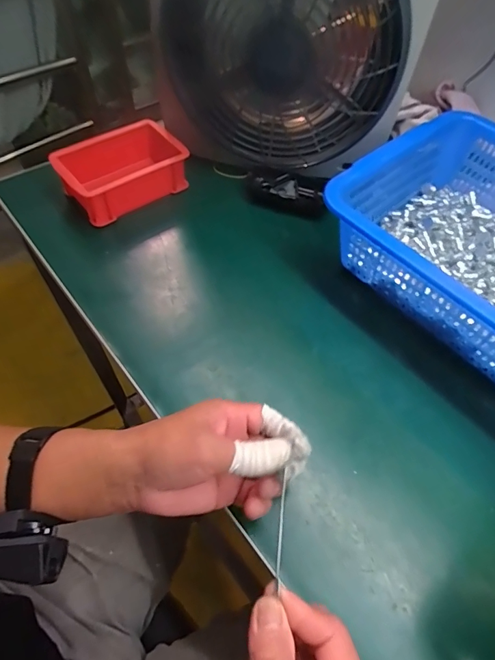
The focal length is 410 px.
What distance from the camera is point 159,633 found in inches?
21.77

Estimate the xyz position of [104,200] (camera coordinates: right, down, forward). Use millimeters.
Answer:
(-169, -153, 490)

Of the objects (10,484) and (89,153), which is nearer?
(10,484)

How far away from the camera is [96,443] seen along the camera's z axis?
302 millimetres

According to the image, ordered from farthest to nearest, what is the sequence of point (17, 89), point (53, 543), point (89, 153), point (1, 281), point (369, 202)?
point (1, 281)
point (17, 89)
point (89, 153)
point (369, 202)
point (53, 543)

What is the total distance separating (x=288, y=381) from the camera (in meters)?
0.43

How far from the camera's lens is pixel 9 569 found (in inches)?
10.80

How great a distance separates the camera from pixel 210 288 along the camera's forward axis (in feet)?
1.54

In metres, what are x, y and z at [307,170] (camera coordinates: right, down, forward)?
(0.080, -0.213, 0.553)

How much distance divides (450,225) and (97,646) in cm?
60.4

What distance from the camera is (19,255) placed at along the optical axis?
1.53 metres

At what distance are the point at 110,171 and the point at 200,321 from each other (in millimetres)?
265

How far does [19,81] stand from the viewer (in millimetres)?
1238

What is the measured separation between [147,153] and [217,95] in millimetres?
122

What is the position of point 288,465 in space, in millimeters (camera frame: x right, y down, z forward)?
(30, 100, 307)

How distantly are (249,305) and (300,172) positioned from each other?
0.706 feet

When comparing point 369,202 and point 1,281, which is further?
point 1,281

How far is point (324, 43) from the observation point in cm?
46.1

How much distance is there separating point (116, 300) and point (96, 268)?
0.06m

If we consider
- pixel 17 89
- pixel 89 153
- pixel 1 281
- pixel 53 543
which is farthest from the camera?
pixel 1 281

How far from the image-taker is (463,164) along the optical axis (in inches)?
20.89

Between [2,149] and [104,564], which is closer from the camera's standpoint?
[104,564]

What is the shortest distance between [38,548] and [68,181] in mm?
410
